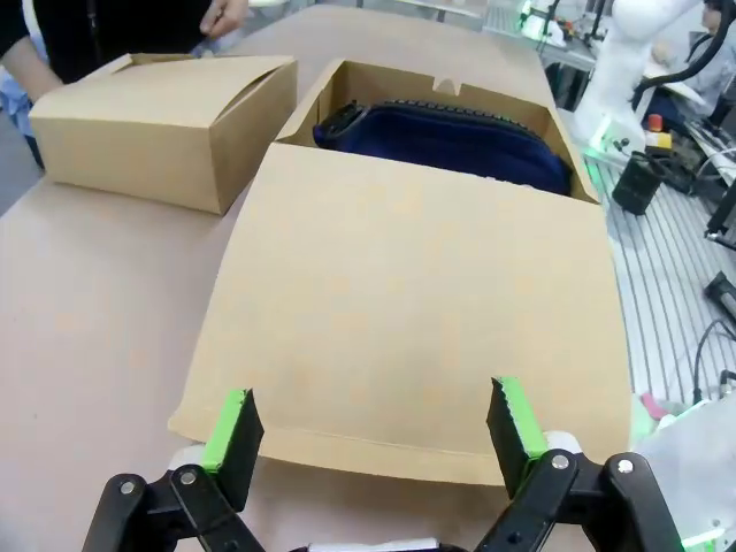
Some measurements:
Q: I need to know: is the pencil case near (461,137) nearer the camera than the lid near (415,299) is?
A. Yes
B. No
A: B
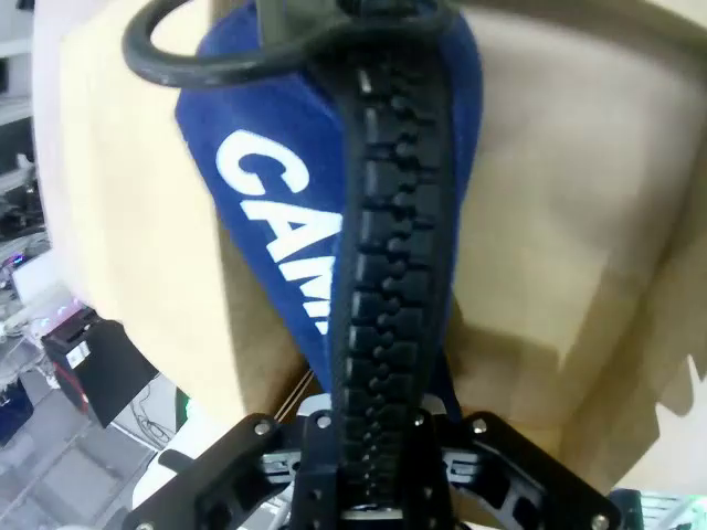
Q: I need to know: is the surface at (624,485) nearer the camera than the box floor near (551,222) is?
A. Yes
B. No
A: B
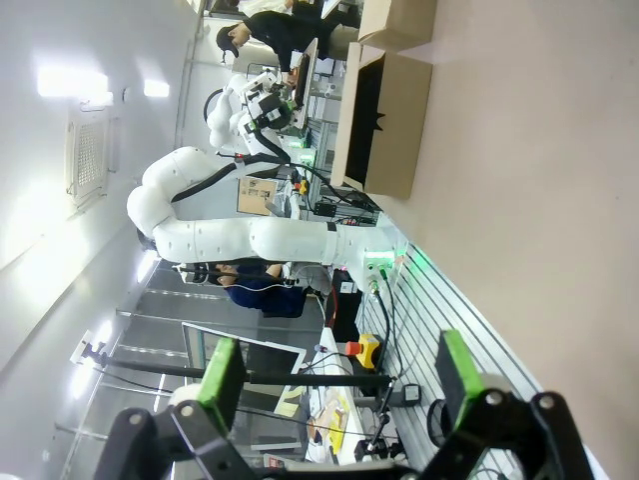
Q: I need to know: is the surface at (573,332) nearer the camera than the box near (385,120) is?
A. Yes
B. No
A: A
